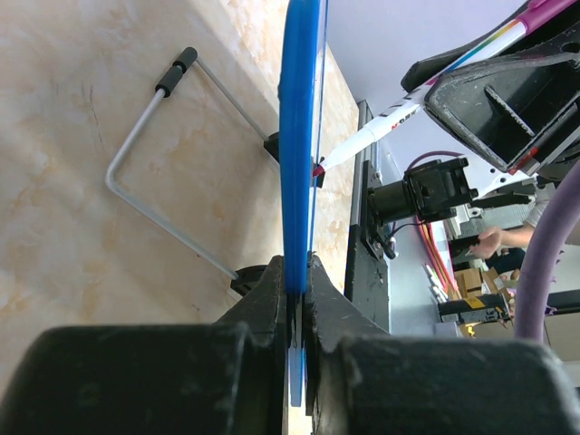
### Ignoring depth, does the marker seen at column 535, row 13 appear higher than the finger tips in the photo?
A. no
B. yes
B. yes

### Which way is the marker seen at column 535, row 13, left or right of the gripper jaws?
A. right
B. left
A. right

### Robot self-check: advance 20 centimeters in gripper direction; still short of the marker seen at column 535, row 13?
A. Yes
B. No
B. No

